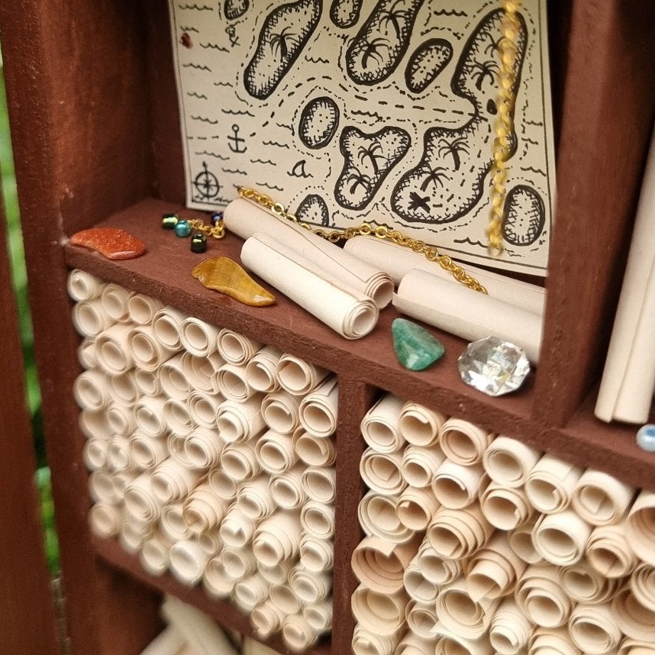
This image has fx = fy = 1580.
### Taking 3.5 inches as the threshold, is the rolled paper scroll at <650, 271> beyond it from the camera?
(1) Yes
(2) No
1

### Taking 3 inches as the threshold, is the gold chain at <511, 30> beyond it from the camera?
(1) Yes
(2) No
1

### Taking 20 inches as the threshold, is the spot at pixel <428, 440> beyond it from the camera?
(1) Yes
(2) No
2

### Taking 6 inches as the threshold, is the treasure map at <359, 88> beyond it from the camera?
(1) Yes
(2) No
1

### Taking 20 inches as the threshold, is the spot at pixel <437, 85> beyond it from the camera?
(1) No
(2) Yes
1

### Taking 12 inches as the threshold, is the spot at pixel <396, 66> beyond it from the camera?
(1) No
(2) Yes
1

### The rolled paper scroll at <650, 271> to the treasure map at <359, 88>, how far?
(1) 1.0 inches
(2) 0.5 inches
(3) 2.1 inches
3

